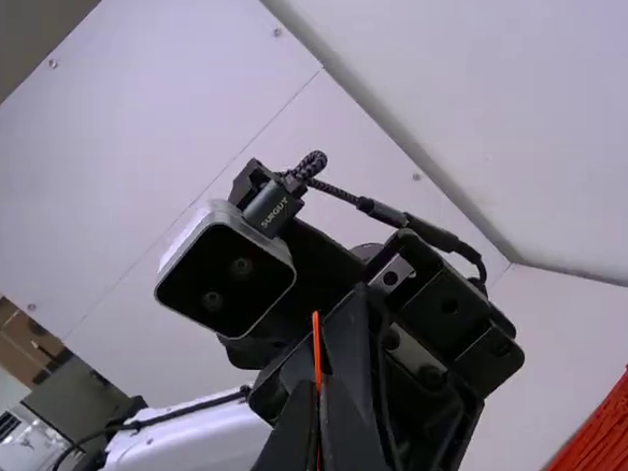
Operator: How far away does the spot at 593,165 sit from the point where this was shot? Tell me briefly.
Robot: Close to 54.7 centimetres.
Operator: Compare the spot at 383,27 with the spot at 430,152: which one is closer to the camera? Answer in a sentence.
Robot: The spot at 383,27 sits closer.
Operator: Hey, which is nearer the camera, the spot at 229,20 or the spot at 575,411? Answer in a sentence.
Robot: The spot at 575,411 is closer.
